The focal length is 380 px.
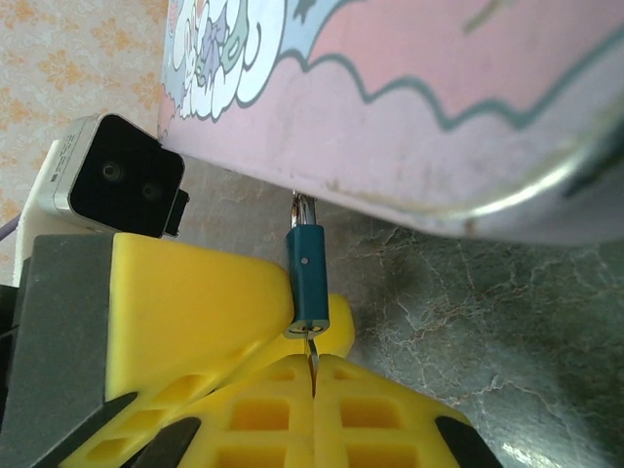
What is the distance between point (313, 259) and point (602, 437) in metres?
0.072

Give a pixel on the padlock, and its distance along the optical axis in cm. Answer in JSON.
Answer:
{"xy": [308, 278], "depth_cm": 9.0}

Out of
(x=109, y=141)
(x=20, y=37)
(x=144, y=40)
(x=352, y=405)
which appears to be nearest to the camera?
(x=352, y=405)

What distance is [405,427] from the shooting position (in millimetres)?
62

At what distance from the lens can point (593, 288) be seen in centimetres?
8.2

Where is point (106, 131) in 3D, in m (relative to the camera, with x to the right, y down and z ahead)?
(-0.081, -0.039, 0.146)

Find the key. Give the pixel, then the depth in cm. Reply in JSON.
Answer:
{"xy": [313, 353], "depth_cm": 9.1}

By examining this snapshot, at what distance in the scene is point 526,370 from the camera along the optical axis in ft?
0.308

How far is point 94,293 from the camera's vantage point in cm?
7.8

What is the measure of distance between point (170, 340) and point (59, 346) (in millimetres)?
24

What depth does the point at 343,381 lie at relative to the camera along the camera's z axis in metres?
0.077

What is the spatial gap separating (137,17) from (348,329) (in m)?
0.686

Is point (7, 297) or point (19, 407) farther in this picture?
point (7, 297)

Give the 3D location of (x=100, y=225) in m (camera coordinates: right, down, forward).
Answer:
(-0.082, -0.002, 0.144)

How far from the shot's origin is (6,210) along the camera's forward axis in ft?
1.795

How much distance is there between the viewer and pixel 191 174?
0.447 metres

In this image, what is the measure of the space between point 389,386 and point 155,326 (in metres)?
0.047

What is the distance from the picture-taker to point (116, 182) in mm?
148
